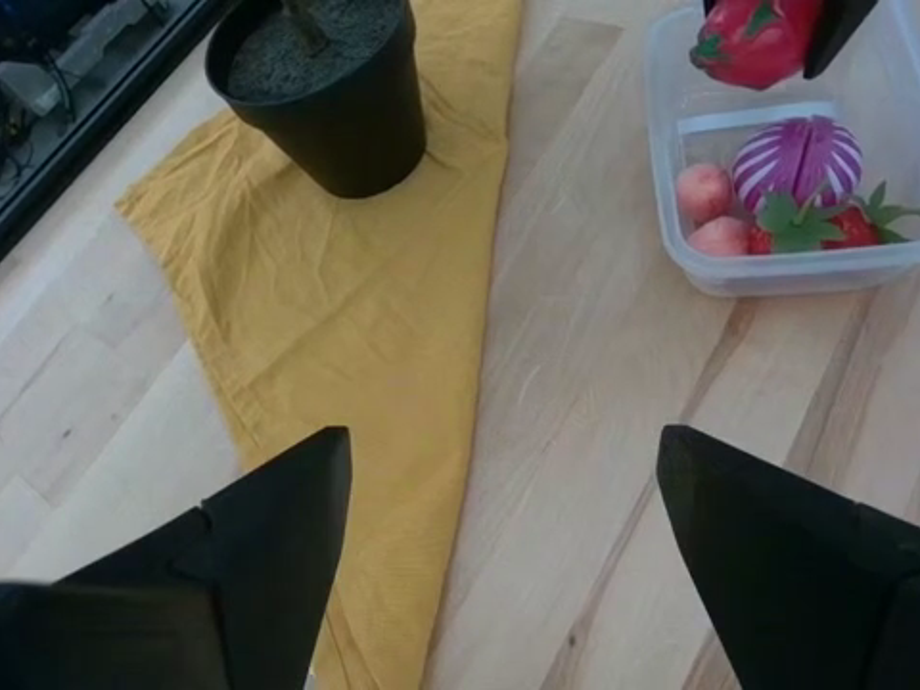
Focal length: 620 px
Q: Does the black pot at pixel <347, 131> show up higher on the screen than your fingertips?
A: yes
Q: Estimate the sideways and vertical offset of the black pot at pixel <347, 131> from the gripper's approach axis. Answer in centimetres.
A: 7 centimetres left; 5 centimetres up
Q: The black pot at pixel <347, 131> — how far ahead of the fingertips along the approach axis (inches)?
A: 10 inches
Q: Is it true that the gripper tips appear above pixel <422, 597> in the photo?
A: yes
